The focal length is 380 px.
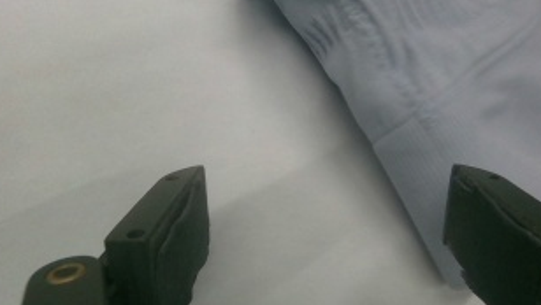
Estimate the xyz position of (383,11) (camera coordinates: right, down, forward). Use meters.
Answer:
(0.046, -0.058, 0.155)

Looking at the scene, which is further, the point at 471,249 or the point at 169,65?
the point at 169,65

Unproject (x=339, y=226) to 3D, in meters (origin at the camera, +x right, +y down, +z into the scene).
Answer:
(0.024, 0.026, 0.130)

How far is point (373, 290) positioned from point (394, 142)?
0.05 metres

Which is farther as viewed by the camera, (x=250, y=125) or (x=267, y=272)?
(x=250, y=125)

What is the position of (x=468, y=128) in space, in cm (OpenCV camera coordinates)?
(7.7, -0.9, 14.5)

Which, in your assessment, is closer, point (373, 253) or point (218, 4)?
point (373, 253)

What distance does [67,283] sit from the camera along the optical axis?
0.06 meters

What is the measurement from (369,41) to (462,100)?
1.83 inches

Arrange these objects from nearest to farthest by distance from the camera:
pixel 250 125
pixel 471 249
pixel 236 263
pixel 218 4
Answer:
pixel 471 249 < pixel 236 263 < pixel 250 125 < pixel 218 4

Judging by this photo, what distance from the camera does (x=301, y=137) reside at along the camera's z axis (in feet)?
0.47

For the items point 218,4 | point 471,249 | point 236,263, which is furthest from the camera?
point 218,4

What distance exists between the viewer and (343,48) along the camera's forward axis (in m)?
0.14

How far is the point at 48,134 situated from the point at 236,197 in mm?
62

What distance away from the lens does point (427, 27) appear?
0.540 ft

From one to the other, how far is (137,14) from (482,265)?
0.14m

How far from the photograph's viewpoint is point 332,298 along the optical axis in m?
0.12

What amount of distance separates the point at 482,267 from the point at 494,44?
13.6 centimetres

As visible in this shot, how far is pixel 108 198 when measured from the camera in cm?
11.7

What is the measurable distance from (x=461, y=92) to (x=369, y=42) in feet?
0.15

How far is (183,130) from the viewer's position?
13.4 cm

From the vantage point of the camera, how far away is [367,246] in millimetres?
129

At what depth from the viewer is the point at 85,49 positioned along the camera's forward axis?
5.50 inches
